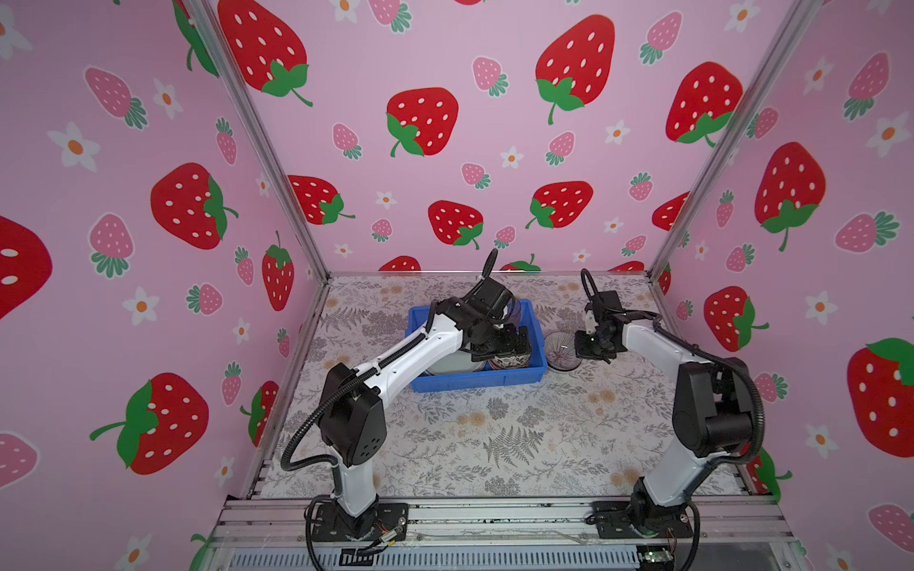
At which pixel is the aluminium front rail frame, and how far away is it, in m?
(246, 534), 0.745 m
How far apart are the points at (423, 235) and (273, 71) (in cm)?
55.8
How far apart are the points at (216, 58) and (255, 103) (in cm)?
10.7
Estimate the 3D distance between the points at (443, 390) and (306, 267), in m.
0.647
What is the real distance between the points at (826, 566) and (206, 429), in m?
1.259
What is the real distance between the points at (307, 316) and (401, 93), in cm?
75.9
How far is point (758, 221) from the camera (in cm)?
82.5
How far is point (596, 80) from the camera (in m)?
0.813
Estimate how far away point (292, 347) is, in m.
1.078
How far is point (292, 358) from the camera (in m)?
1.075
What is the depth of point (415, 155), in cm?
94.9
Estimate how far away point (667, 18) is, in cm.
72.4
